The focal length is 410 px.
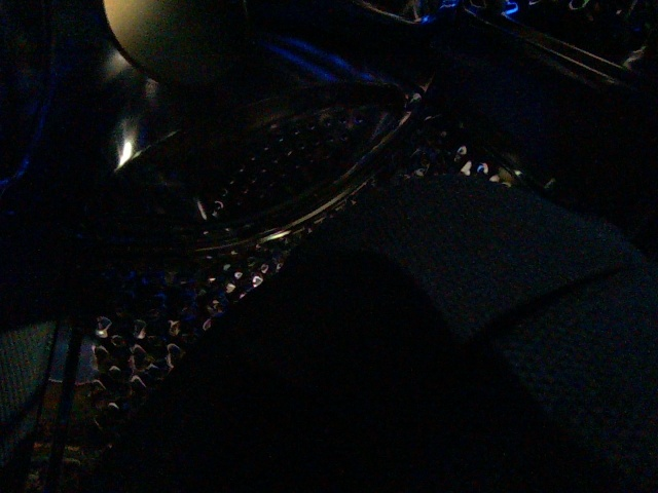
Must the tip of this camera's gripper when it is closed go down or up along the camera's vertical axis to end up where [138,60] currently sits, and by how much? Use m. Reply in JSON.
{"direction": "up", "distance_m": 0.156}

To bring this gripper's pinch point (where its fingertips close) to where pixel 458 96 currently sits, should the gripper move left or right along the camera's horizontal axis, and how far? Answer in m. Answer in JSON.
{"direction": "right", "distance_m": 0.119}

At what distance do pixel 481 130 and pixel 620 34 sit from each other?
0.141 meters

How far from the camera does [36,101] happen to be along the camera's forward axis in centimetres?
30.5

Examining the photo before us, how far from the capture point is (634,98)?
0.251m

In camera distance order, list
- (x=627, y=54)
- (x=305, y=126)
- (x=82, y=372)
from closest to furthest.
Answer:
1. (x=627, y=54)
2. (x=82, y=372)
3. (x=305, y=126)

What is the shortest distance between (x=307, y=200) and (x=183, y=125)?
170mm

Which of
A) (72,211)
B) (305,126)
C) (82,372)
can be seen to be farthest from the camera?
(305,126)

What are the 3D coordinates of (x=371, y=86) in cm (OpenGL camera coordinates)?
(4.8, 18.4, -45.5)

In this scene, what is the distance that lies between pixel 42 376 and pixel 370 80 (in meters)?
0.410

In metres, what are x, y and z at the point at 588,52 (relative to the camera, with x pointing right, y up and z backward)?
(0.179, 0.138, -0.280)

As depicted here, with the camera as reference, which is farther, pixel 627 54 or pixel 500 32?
pixel 500 32

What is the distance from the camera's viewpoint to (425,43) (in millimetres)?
417

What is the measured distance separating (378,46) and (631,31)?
230 millimetres

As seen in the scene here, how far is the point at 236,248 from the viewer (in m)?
0.454

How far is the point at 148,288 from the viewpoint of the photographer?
0.390 metres

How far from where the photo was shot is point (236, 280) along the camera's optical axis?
434mm

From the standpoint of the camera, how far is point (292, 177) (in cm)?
49.6

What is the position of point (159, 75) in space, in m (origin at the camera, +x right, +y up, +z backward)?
(-0.127, 0.133, -0.306)

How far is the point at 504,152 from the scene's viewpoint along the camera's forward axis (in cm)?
38.2

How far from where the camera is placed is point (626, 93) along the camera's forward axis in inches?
10.05

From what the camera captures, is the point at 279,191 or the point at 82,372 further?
the point at 279,191

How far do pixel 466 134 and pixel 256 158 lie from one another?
234 millimetres

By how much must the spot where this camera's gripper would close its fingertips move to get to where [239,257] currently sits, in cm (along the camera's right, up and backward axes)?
(-10.9, 1.3, -34.9)

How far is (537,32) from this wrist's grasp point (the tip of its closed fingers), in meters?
0.320

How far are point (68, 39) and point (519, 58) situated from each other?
1.101ft

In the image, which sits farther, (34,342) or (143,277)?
(143,277)
